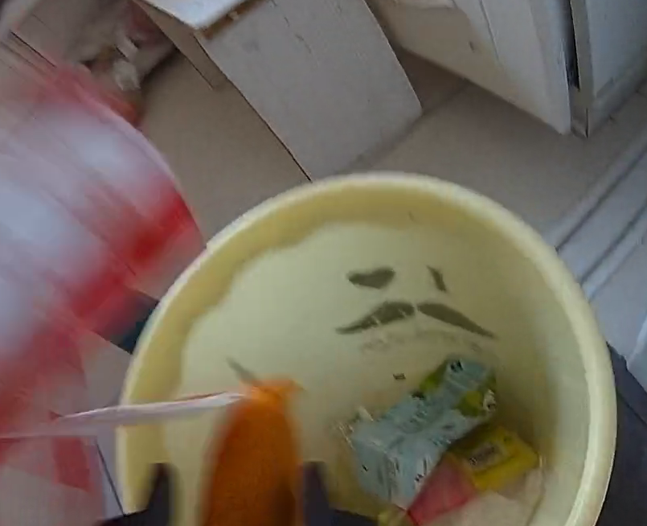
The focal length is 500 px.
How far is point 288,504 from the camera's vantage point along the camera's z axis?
108 mm

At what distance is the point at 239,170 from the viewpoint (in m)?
0.67

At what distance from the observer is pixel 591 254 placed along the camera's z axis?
0.43m

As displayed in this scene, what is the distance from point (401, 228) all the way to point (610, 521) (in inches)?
11.18

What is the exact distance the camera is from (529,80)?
38.6 cm

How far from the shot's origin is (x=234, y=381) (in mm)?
280

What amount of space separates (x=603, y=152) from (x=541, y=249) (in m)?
0.39

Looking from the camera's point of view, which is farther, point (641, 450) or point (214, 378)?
point (641, 450)

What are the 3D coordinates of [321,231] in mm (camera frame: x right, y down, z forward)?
(-1, -16, 253)

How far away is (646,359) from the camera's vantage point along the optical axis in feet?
0.94

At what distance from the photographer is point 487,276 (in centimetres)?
23.4

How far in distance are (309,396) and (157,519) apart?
0.865 ft

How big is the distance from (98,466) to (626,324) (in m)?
0.46

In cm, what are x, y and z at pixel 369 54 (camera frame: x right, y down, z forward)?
(5.7, -23.1, 51.2)

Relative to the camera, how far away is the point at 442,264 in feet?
0.85

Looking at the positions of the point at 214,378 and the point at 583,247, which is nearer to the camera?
the point at 214,378
